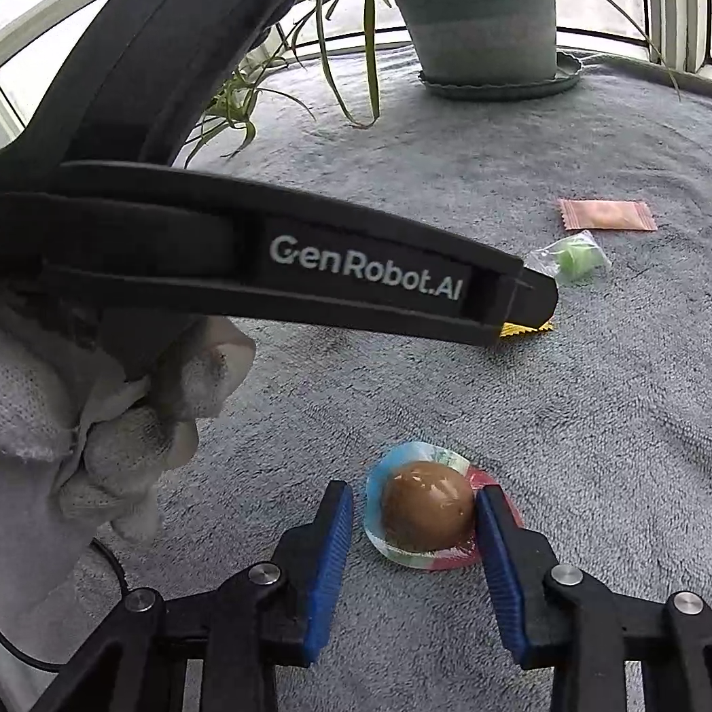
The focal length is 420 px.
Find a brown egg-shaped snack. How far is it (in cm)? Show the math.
Position in the image: (427, 504)
Endpoints: (427, 460), (427, 552)
Size in the image = 552 - 460 = 92 px
Actual size ≈ 2.8 cm
Depth = focal length × actual size / size in the image = 420 × 2.8 / 92 = 12.8 cm
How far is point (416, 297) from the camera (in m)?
0.068
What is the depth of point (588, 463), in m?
0.126
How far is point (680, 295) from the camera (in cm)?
14.8
